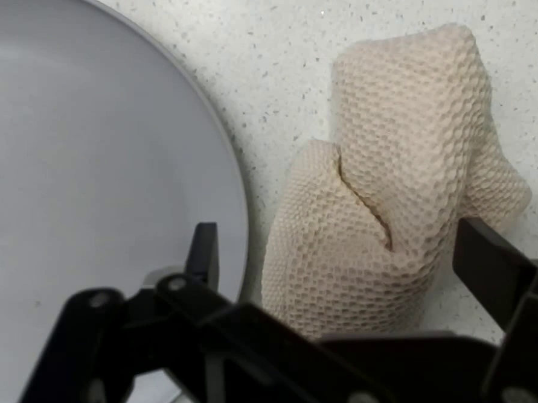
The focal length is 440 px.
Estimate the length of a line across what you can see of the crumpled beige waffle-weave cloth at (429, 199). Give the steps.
Physical size ≈ 12.0 cm
Edge pixels: (302, 147), (503, 230)
Apparent size = √((503 - 302)² + (230 - 147)²) = 217 px
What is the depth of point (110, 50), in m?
0.232
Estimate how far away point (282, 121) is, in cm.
25.8
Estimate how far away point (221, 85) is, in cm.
25.0
